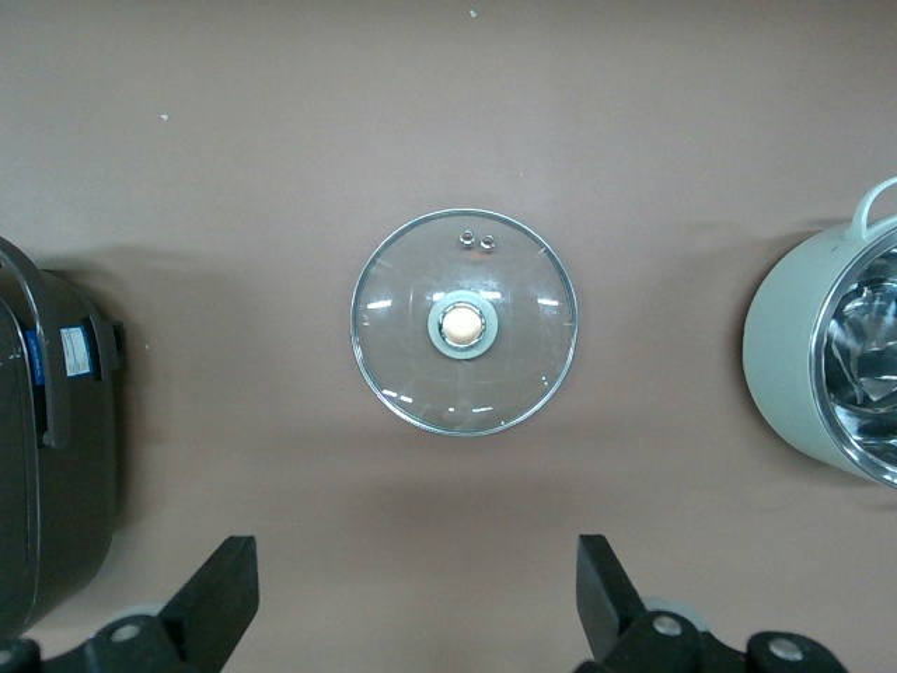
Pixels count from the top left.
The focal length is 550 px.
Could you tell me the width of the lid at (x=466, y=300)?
23.8 centimetres or so.
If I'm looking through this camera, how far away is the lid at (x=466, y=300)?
Its depth is about 54.5 centimetres.
